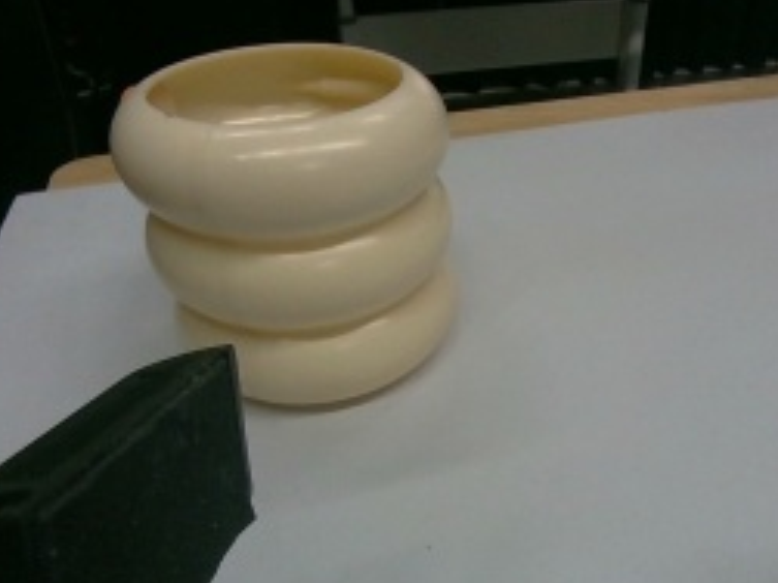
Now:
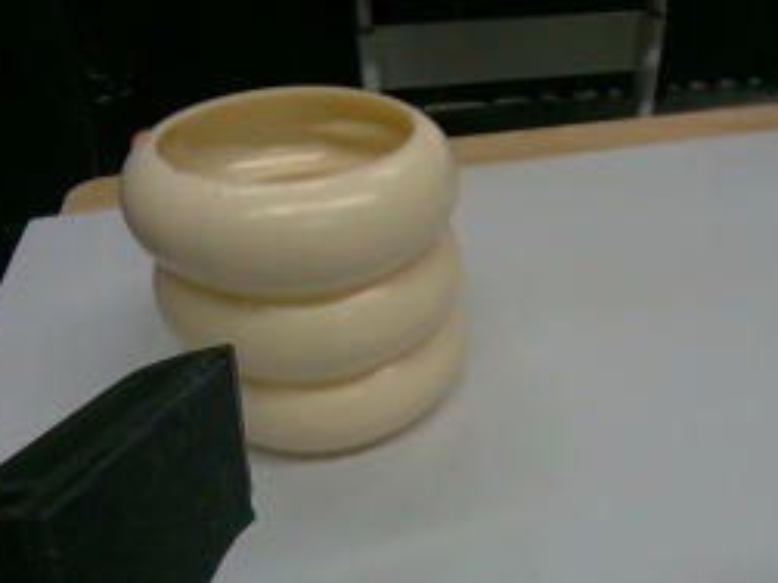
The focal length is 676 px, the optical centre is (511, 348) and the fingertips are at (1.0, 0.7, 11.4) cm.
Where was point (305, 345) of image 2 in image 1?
[298, 293]
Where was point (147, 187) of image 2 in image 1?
[138, 133]
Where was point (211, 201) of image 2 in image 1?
[203, 145]
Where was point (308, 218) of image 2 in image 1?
[299, 161]
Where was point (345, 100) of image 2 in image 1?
[333, 56]
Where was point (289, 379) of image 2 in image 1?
[282, 329]
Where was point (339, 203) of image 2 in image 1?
[329, 146]
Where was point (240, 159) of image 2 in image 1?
[229, 117]
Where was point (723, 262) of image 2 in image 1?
[710, 222]
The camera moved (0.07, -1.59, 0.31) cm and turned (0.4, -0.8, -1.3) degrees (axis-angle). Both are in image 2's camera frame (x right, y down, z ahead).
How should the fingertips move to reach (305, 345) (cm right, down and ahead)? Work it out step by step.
Match in image 1: (298, 293)
Lens distortion: small
Corrected for the turn = (298, 293) rotated by (-0.4, 0.8, 1.3) degrees = (310, 293)
Shift in y = 293 - 345 = -52 px
Pixels from centre = 293 - 348 = -55 px
Depth = (focal length * move down - pixels from centre * move ahead) / shift = (676 * (-1.59) - (-55) * 0.31) / (-52) = (-1074.84 - (-17.05)) / (-52) = -1057.79 / (-52) = 20.3 cm
Right of the camera = (x - centre x) * depth / focal length = (305 - 511) * 20.3 / 676 = -6.2 cm
Down from the camera = (y - centre y) * depth / focal length = (345 - 348) * 20.3 / 676 = -0.1 cm
From the fingertips = (right, down, depth) - fingertips = (-6.2, -0.1, 20.3) - (1.0, 0.7, 11.4) = (-7.2, -0.8, 8.9) cm
Between the fingers? no
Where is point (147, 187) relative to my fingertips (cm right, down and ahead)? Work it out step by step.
Match in image 1: (138, 133)
Lens distortion: small
Corrected for the turn = (138, 133) rotated by (-0.4, 0.8, 1.3) degrees = (156, 132)
Shift in y = 132 - 187 = -55 px
Pixels from centre = 132 - 348 = -216 px
Depth = (focal length * move down - pixels from centre * move ahead) / shift = (676 * (-1.59) - (-216) * 0.31) / (-55) = (-1074.84 - (-66.96)) / (-55) = -1007.88 / (-55) = 18.3 cm
Right of the camera = (x - centre x) * depth / focal length = (147 - 511) * 18.3 / 676 = -9.9 cm
Down from the camera = (y - centre y) * depth / focal length = (187 - 348) * 18.3 / 676 = -4.4 cm
From the fingertips = (right, down, depth) - fingertips = (-9.9, -4.4, 18.3) - (1.0, 0.7, 11.4) = (-10.9, -5.1, 6.9) cm
Between the fingers? no
